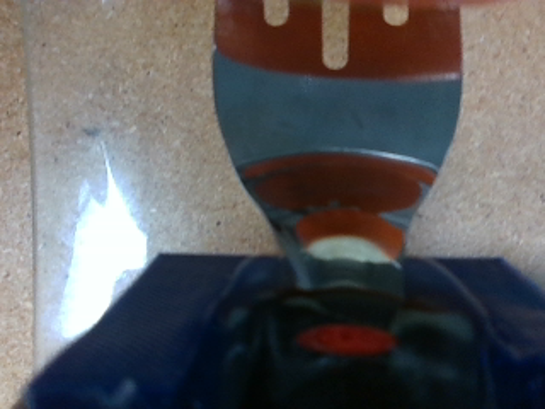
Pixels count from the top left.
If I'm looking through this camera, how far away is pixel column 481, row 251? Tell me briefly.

It's 21.2 cm away.

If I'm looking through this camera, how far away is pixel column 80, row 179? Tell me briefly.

It's 21.0 cm away.

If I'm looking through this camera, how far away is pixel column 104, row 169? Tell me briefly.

It's 21.0 cm away.

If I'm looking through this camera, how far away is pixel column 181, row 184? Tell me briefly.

It's 21.1 cm away.

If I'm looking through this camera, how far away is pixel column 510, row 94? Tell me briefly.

It's 21.2 cm away.

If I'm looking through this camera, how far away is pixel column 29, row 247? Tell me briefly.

It's 21.0 cm away.

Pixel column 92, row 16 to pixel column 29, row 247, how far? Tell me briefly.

About 9.6 cm, straight-line.

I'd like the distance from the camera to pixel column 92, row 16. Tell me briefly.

It's about 21.1 cm away.

